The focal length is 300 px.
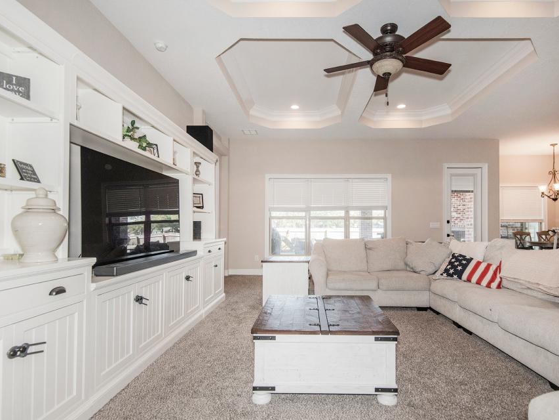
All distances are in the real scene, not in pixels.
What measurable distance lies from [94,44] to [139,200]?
1.25 metres

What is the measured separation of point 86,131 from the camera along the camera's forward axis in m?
1.95

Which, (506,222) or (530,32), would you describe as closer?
(530,32)

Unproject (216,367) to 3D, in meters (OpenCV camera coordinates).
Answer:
(-0.47, 1.17, 2.26)

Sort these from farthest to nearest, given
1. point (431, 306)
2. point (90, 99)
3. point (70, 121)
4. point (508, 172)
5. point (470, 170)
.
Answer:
point (508, 172) > point (470, 170) > point (431, 306) > point (90, 99) > point (70, 121)

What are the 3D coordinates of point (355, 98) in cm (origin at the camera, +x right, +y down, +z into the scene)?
(106, -155, 415)

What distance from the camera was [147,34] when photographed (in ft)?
8.95

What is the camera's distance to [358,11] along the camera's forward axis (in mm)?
2367

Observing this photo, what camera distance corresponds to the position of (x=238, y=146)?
247 inches

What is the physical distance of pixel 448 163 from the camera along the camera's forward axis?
6.11m

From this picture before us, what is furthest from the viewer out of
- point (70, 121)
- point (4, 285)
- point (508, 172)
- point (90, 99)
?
point (508, 172)

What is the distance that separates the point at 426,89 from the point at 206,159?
3.34m

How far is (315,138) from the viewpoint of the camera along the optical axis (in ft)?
20.1

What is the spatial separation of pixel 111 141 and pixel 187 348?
1781mm

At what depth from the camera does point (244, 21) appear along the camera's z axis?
8.24ft

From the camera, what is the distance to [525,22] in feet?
8.11

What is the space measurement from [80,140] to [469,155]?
6.66 m

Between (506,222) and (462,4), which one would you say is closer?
(462,4)

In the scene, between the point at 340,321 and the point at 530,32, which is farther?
the point at 530,32

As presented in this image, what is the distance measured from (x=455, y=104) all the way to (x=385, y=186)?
6.49 feet

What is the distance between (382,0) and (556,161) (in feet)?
26.6

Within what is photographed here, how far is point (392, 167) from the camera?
6.16 meters

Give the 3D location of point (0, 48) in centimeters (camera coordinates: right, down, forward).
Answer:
(-147, -85, 163)
